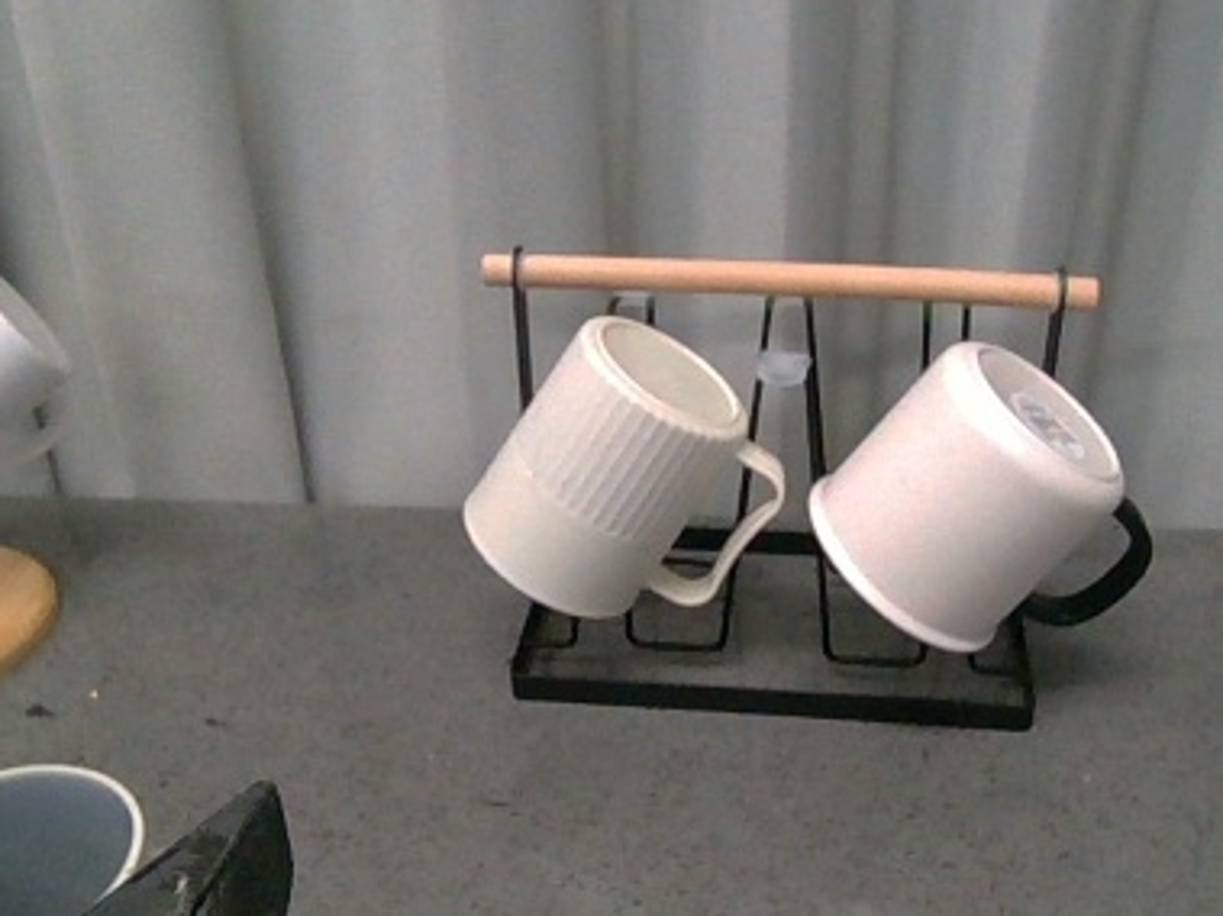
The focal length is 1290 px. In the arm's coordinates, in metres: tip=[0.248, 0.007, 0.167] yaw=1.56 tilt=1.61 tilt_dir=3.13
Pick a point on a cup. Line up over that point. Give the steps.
Cup: pixel (579, 511)
Going straight down, the gripper lands: below the image
Offset right in the image ≈ -0.055 m
Offset up in the image ≈ 0.356 m
Image right, in the arm's axes = (cos(yaw), sin(yaw)) = (cos(1.56), sin(1.56)) = (0.011, 1.000)
Image up, in the arm's axes = (-sin(yaw), cos(yaw)) = (-1.000, 0.011)
Move = offset right · image right + offset up · image up = -0.055 · (0.011, 1.000) + 0.356 · (-1.000, 0.011) = (-0.357, -0.051) m
Goal = tip + move = (0.248, 0.007) + (-0.357, -0.051) = (-0.109, -0.044) m
Length of the move = √((-0.357)² + (-0.051)²) = 0.361 m
Lined up to begin with (within 0.02 m)? 0.361 ≥ 0.02, so no
